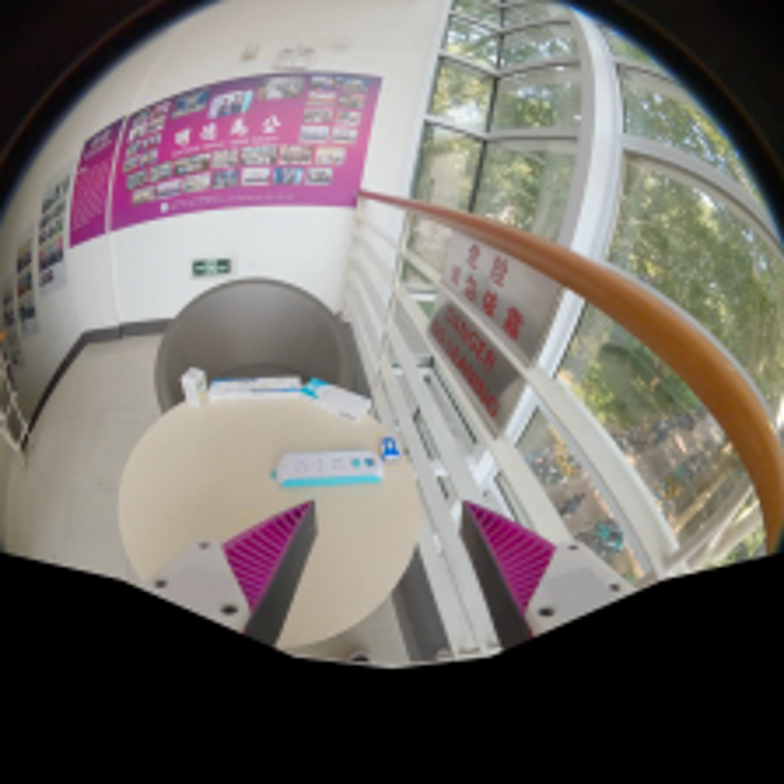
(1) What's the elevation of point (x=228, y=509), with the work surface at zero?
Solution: Approx. 0.0 cm
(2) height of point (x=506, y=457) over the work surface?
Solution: Approx. 9.6 cm
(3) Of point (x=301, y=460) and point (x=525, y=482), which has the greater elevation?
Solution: Point (x=525, y=482)
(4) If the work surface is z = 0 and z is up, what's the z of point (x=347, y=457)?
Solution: Approx. 2.8 cm
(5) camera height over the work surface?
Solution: Approx. 47.2 cm
